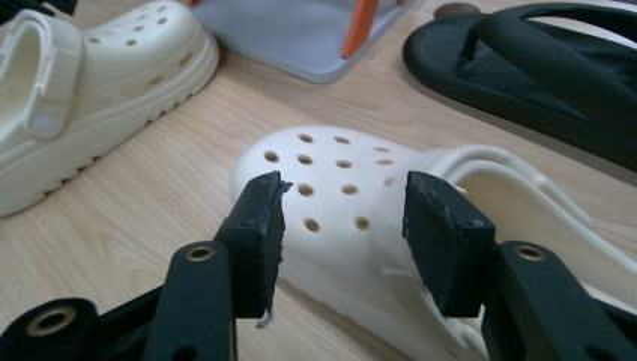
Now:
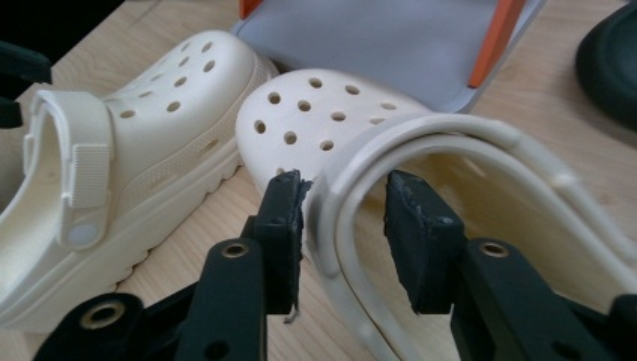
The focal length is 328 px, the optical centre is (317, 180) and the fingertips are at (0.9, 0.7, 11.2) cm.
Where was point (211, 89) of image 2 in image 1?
[162, 36]
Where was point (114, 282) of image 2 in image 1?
[61, 178]
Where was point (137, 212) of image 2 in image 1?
[90, 120]
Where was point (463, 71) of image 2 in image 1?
[340, 49]
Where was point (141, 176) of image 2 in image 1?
[99, 89]
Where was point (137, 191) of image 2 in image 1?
[93, 102]
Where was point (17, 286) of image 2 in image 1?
out of view
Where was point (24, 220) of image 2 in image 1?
out of view
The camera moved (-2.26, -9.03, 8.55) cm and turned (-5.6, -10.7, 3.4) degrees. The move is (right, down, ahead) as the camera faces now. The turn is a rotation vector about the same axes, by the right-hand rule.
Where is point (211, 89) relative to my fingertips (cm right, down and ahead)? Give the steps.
In image 1: (162, 36)
Lens distortion: small
Without the rotation = (162, 36) rotated by (5.6, 10.7, -3.4) degrees = (218, 15)
Shift in y = 15 − 89 = -74 px
Pixels from centre = 15 − 180 = -165 px
Depth = (focal length × move down − pixels from centre × move ahead) ÷ shift = (328 × (-9.03) − (-165) × 8.55) ÷ (-74) = (-2961.84 − (-1410.75)) ÷ (-74) = -1551.09 ÷ (-74) = 21.0 cm
Right of the camera = (x − centre x) × depth ÷ focal length = (211 − 317) × 21.0 ÷ 328 = -6.8 cm
Down from the camera = (y − centre y) × depth ÷ focal length = (89 − 180) × 21.0 ÷ 328 = -5.8 cm
From the fingertips = (right, down, depth) − fingertips = (-6.8, -5.8, 21.0) − (0.9, 0.7, 11.2) = (-7.7, -6.5, 9.8) cm
Between the fingers? no
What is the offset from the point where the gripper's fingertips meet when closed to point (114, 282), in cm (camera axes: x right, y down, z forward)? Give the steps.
In image 1: (61, 178)
Lens distortion: small
Without the rotation = (61, 178) rotated by (5.6, 10.7, -3.4) degrees = (147, 160)
Shift in y = 160 − 282 = -122 px
Pixels from centre = 160 − 180 = -20 px
Depth = (focal length × move down − pixels from centre × move ahead) ÷ shift = (328 × (-9.03) − (-20) × 8.55) ÷ (-122) = (-2961.84 − (-171)) ÷ (-122) = -2790.84 ÷ (-122) = 22.9 cm
Right of the camera = (x − centre x) × depth ÷ focal length = (114 − 317) × 22.9 ÷ 328 = -14.2 cm
Down from the camera = (y − centre y) × depth ÷ focal length = (282 − 180) × 22.9 ÷ 328 = 7.1 cm
From the fingertips = (right, down, depth) − fingertips = (-14.2, 7.1, 22.9) − (0.9, 0.7, 11.2) = (-15.1, 6.4, 11.7) cm
Between the fingers? no
